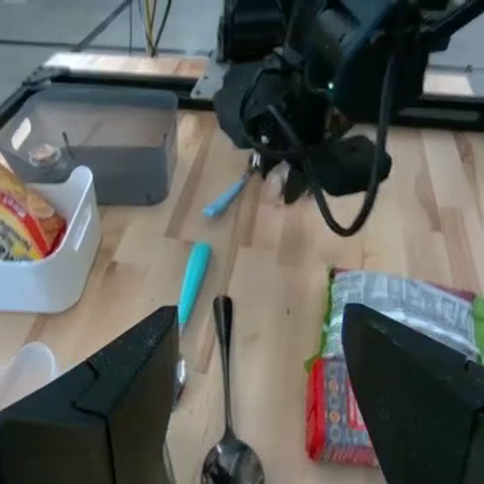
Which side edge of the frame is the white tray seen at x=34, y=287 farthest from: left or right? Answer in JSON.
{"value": "right"}

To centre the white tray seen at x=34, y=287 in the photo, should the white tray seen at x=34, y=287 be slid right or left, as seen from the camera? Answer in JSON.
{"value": "right"}

